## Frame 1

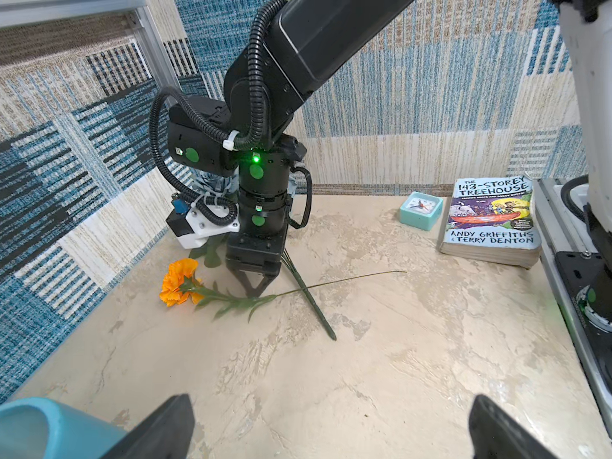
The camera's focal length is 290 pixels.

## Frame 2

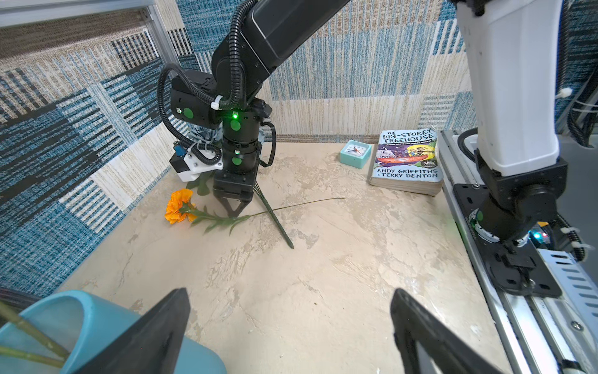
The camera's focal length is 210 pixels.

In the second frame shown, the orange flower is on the left.
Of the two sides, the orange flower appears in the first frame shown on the left.
